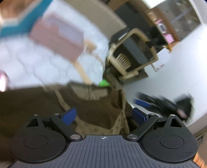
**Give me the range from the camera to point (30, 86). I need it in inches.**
It's roughly 6.3 inches from the lens.

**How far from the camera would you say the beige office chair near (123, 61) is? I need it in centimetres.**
Maybe 111.4 centimetres.

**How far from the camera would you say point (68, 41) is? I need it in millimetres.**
I'd say 258 millimetres.

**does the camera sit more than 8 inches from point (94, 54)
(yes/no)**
Yes

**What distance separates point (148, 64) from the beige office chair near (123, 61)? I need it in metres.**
Straight line: 0.317 metres.

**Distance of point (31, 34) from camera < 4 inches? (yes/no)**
No

